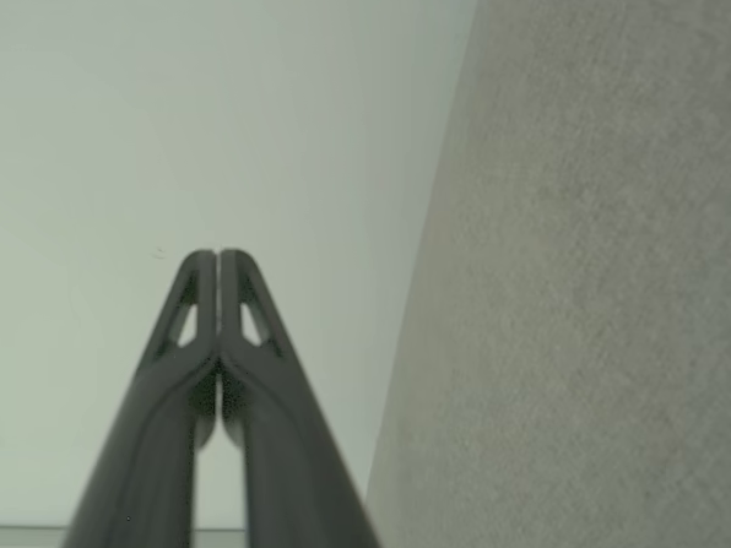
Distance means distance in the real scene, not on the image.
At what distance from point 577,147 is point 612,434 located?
4.20 inches

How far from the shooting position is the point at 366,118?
2.100 feet

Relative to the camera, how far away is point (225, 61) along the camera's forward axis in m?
0.571

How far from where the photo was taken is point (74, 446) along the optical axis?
892mm

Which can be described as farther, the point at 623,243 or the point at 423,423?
the point at 423,423

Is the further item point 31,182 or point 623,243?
point 31,182

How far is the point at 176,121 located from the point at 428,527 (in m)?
0.438

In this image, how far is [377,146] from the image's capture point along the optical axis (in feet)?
2.175

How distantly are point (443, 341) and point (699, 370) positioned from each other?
8.18 inches

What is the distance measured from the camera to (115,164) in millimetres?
615

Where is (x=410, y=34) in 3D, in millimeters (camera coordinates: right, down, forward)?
(43, -232, 594)

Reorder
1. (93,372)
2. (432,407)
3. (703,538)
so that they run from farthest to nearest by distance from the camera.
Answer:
1. (93,372)
2. (432,407)
3. (703,538)

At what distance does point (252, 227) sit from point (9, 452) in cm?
58.1

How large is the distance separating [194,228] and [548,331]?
0.495 m

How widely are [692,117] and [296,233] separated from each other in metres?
0.543

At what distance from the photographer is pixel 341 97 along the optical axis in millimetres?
620

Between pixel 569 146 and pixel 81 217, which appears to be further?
pixel 81 217

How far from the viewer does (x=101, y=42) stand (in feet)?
1.745

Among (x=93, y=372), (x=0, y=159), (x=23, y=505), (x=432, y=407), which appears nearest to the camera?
(x=432, y=407)

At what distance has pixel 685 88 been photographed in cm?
20.2

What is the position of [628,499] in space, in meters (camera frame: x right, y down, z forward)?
(0.087, 0.077, 0.235)

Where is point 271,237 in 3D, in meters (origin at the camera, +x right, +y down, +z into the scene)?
(-0.111, -0.044, 0.712)

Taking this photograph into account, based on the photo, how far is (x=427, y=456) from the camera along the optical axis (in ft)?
1.431
